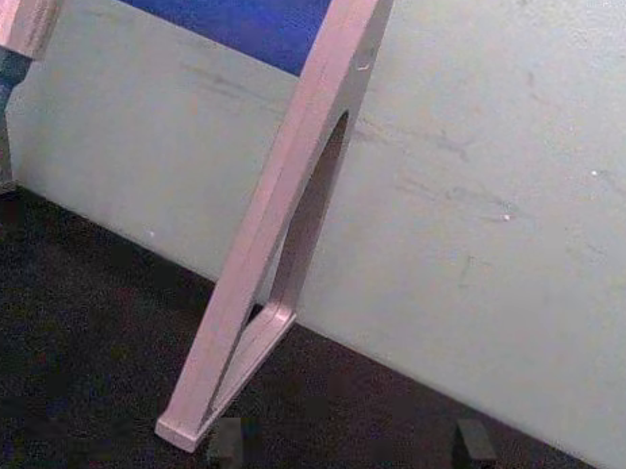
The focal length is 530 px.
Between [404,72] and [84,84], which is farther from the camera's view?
[84,84]

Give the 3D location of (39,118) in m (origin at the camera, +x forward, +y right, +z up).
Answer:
(0.477, -0.240, 0.102)

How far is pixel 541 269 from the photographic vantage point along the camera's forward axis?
1.261ft

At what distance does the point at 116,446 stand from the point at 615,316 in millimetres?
346

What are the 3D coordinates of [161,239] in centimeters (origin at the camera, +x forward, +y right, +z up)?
(47.8, -13.5, -0.5)

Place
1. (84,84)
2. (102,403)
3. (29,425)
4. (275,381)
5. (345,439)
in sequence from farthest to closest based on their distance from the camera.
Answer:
(84,84) → (275,381) → (345,439) → (102,403) → (29,425)

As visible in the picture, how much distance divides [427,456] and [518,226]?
175 mm

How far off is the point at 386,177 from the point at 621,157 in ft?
0.518

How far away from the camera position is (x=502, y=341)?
40.9 cm

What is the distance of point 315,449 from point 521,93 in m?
0.269

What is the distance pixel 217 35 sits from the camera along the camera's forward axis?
0.278m

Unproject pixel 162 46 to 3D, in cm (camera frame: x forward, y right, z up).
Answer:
(42.7, -11.7, 14.7)

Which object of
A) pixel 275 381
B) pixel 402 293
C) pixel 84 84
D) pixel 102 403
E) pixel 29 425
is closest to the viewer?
pixel 29 425

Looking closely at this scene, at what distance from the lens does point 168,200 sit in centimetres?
46.5

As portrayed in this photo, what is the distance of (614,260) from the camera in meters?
0.368

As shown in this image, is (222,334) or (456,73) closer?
(222,334)

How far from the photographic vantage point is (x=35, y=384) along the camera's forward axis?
0.305 metres

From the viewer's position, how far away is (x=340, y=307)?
441 millimetres

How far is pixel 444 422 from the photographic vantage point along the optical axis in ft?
1.297

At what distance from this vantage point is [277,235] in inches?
10.79

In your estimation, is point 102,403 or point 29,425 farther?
point 102,403

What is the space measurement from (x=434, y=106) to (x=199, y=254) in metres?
0.235

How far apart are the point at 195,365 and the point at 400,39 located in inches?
9.94
